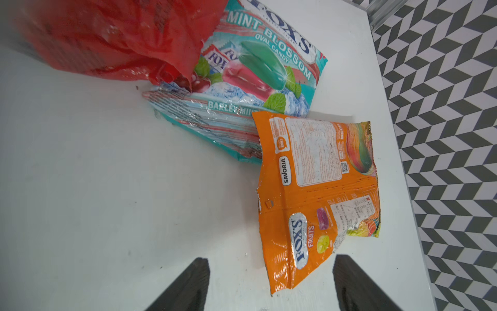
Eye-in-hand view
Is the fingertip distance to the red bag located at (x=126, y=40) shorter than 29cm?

yes

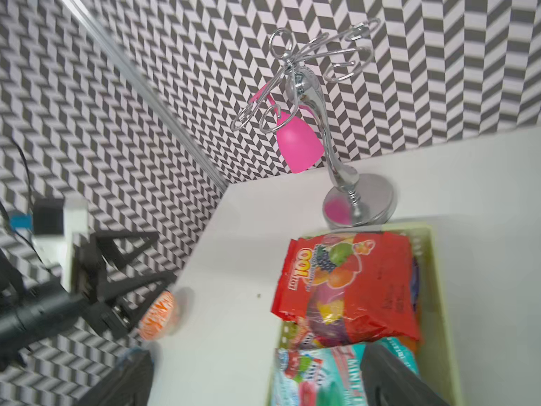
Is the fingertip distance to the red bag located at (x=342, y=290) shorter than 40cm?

yes

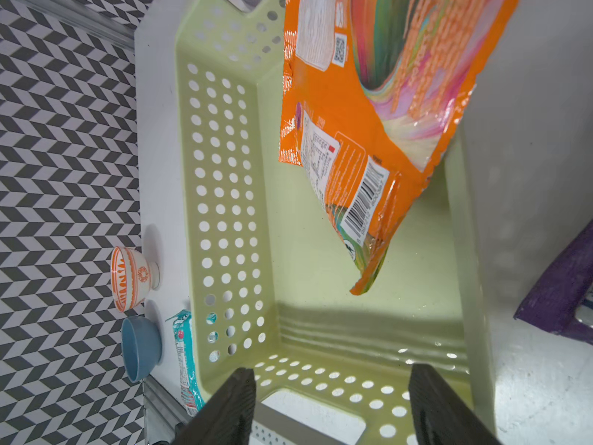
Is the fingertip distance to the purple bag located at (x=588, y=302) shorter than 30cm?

yes

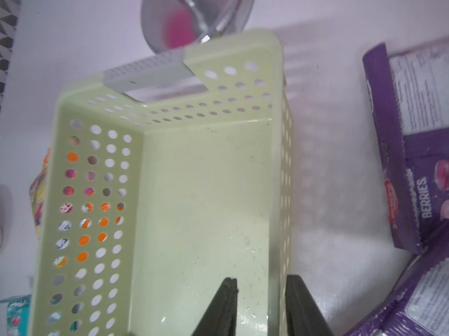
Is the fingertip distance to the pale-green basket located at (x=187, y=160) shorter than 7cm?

no

